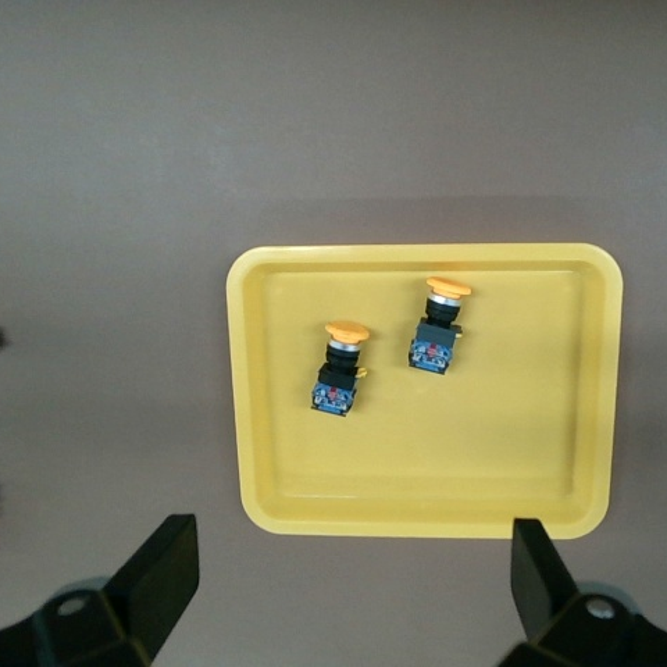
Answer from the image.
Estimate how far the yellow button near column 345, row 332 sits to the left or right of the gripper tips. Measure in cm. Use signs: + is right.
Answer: -3.0
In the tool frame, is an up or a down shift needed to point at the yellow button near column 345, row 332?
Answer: up
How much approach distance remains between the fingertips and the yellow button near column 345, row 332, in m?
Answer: 0.298
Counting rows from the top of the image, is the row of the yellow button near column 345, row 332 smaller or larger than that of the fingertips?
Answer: smaller
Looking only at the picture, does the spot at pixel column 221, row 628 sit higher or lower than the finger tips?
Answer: lower
